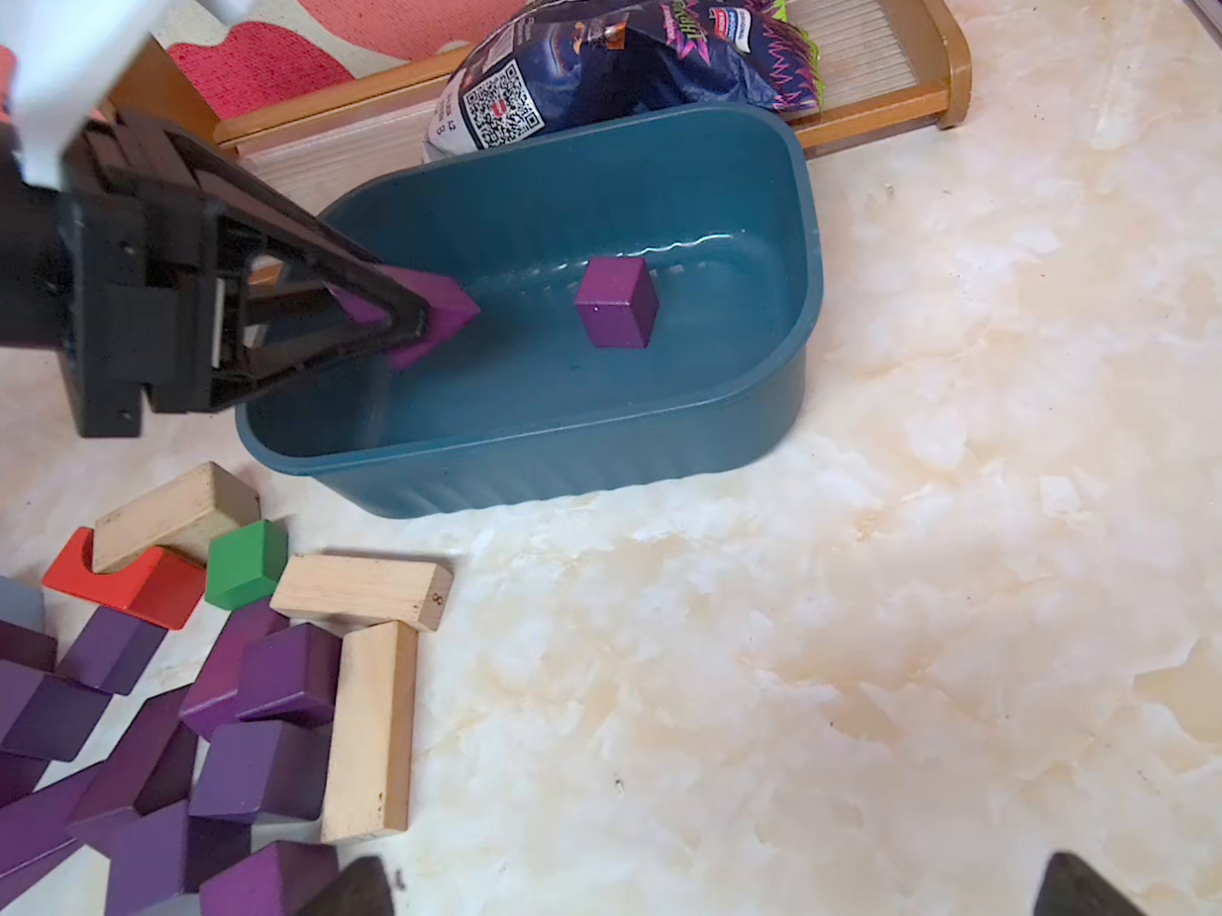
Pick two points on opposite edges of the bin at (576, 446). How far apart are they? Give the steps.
Physical size ≈ 16.7 cm
Edges: (498, 147), (555, 497)
Apparent size = sqrt((555 - 498)^2 + (497 - 147)^2) = 355 px
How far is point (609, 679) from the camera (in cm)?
26.0
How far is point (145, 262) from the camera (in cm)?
18.2
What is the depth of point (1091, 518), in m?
0.254
